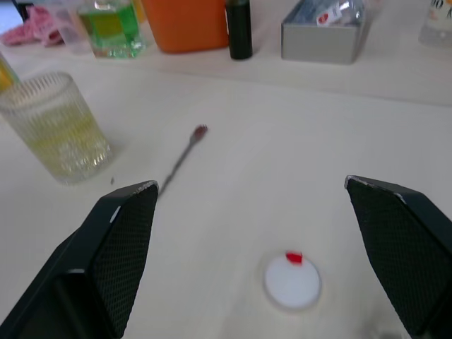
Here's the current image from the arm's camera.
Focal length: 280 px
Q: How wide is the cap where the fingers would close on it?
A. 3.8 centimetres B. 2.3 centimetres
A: A
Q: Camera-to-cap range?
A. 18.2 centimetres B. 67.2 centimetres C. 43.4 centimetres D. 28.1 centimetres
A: A
